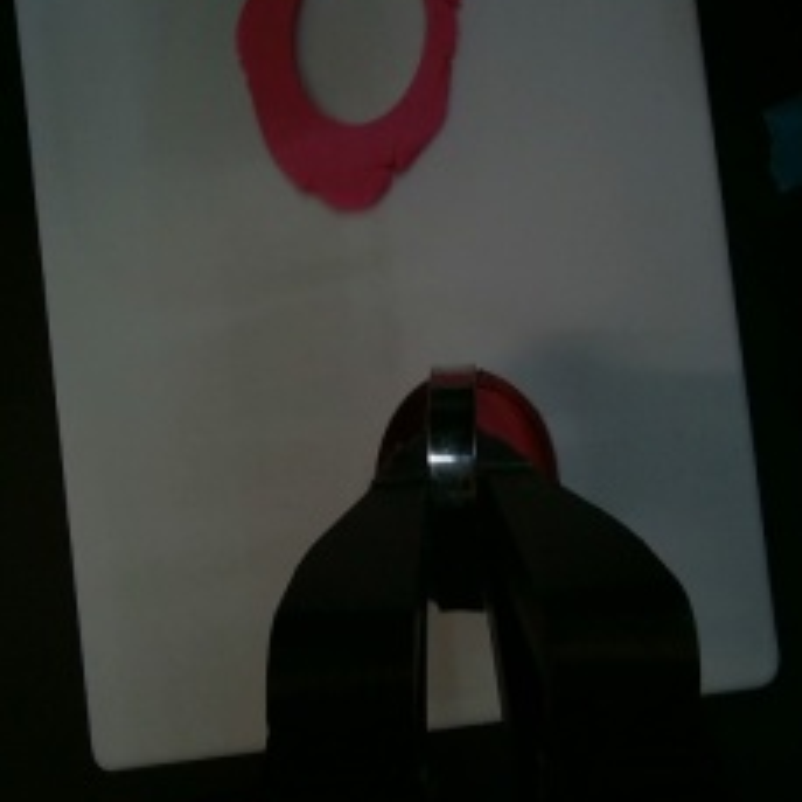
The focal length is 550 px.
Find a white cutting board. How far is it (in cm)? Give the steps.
Pixel: (236, 351)
Endpoints: (53, 359), (729, 290)
Apparent size = √((729 − 53)² + (359 − 290)²) = 680 px
Physical size ≈ 25.9 cm
Distance = focal length × physical size ÷ apparent size = 550 × 25.9 ÷ 680 = 20.9 cm
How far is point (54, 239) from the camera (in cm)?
22.5
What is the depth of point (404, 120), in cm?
20.3
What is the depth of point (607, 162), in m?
0.192
